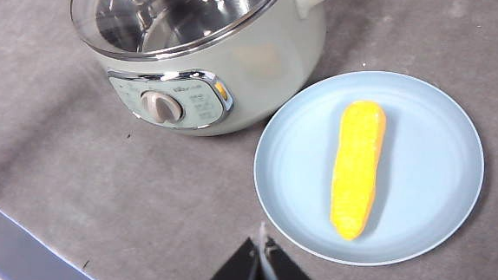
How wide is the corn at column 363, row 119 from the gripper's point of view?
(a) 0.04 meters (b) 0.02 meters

a

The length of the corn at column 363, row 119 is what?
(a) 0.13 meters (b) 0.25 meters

a

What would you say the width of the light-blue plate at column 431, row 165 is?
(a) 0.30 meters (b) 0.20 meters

b

